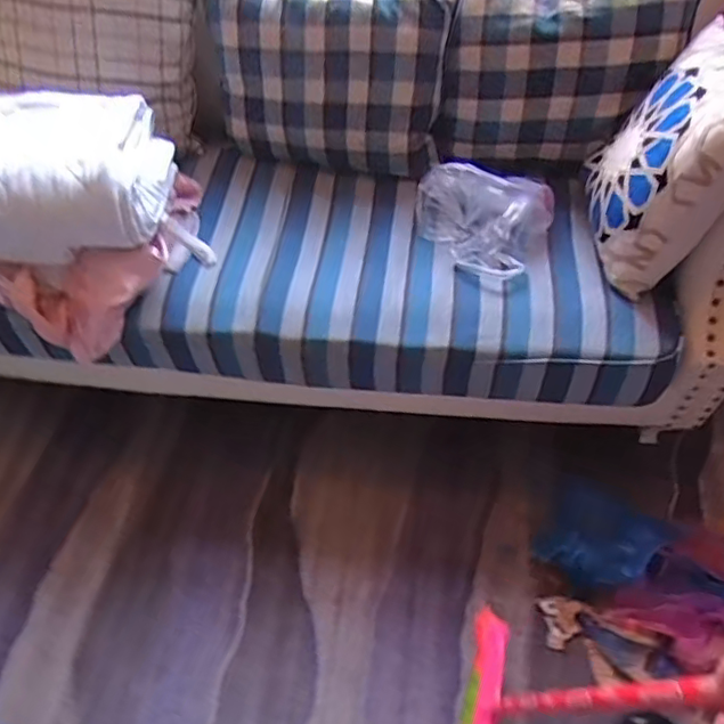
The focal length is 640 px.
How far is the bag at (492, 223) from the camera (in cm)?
122.6
